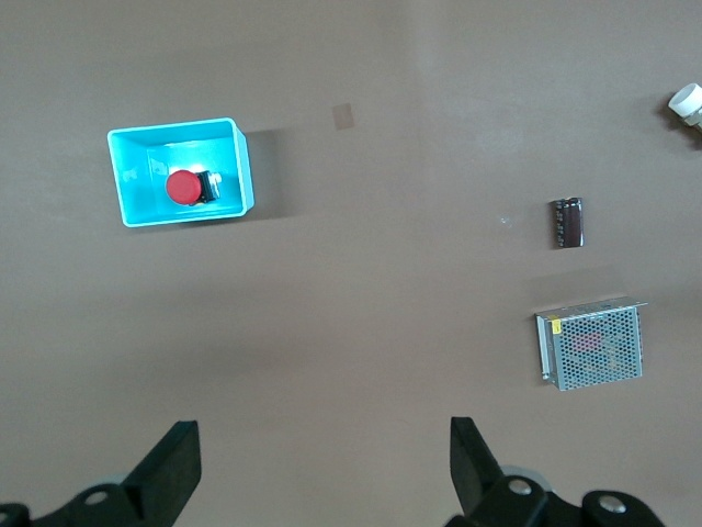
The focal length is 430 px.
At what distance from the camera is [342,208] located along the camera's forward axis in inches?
21.73

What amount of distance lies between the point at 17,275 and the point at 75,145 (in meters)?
0.194

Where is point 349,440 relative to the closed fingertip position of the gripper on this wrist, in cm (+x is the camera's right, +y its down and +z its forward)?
(0.3, 18.5, 44.3)

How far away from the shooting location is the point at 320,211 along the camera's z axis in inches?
21.77

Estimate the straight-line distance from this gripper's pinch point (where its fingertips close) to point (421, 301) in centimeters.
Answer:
42.1

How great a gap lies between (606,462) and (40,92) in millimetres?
914

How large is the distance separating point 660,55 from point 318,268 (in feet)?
1.647

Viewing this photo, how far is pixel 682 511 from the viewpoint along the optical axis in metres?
0.624

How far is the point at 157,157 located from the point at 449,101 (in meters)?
0.376

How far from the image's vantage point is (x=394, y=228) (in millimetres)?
557

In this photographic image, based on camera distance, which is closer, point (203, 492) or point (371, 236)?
point (371, 236)

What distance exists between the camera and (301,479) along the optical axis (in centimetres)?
61.7

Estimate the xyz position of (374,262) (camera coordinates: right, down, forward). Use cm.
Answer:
(2.7, -0.7, 56.4)

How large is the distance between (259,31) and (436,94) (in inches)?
9.07

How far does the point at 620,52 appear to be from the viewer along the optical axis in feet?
1.706

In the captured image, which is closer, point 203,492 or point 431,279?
point 431,279

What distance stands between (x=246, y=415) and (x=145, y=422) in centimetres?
14.6

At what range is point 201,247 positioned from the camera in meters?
0.561

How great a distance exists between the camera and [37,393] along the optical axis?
1.953 ft

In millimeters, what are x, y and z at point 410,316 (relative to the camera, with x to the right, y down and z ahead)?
(76, 65, 576)

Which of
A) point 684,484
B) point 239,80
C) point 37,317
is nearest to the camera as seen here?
point 239,80

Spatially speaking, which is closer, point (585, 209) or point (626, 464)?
point (585, 209)

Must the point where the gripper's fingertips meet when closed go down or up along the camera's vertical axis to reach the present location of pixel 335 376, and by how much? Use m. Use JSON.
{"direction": "down", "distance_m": 0.087}

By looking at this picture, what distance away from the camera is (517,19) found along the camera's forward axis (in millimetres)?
514

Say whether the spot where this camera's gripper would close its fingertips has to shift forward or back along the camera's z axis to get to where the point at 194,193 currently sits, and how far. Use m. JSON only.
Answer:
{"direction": "forward", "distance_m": 0.306}

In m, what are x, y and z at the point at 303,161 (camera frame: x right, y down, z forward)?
(-0.065, -0.136, 0.542)

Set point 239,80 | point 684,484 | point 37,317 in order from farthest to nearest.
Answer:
1. point 684,484
2. point 37,317
3. point 239,80
